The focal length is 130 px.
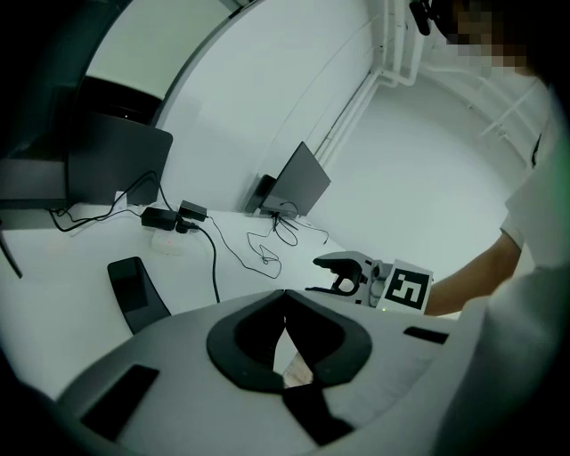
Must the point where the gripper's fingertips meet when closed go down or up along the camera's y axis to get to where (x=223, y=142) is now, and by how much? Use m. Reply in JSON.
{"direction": "up", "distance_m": 0.420}

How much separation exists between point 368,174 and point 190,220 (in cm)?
151.8

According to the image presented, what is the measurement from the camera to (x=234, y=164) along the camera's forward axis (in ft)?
2.030

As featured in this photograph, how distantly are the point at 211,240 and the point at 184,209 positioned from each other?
0.139m

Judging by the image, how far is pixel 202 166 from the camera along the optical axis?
0.497 m

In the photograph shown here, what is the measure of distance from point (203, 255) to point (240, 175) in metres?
0.496

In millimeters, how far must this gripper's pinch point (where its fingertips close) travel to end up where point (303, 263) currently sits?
556

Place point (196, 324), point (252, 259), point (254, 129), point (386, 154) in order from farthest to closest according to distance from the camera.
point (386, 154) > point (254, 129) > point (252, 259) > point (196, 324)

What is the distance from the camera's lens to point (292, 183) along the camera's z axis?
68.4cm

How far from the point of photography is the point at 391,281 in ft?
0.497

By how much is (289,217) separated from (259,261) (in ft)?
2.514

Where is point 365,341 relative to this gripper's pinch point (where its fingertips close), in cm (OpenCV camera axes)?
(2.7, -0.5, -6.8)

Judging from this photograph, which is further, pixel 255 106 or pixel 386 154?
pixel 386 154

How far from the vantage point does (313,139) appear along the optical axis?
0.973 m

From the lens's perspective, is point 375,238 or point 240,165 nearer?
point 240,165

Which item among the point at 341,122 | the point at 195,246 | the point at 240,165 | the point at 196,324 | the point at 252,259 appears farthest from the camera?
the point at 341,122

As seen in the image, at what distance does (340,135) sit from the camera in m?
1.108

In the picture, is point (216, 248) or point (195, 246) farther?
point (216, 248)

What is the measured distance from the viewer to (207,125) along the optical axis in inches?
15.83

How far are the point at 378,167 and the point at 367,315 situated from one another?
156.8 centimetres

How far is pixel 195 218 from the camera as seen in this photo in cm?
39.4

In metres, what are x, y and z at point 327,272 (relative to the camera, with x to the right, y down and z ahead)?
(0.237, 0.252, 0.691)

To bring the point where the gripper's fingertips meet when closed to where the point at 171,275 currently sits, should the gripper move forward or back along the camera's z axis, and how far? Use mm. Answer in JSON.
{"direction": "forward", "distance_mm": 130}

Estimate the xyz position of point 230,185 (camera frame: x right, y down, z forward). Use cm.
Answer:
(-28.6, -22.0, 68.0)

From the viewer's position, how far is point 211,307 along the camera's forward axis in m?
0.071

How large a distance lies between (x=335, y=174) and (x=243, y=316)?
1536 millimetres

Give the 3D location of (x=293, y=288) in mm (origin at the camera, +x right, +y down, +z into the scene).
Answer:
(35, 216, 447)
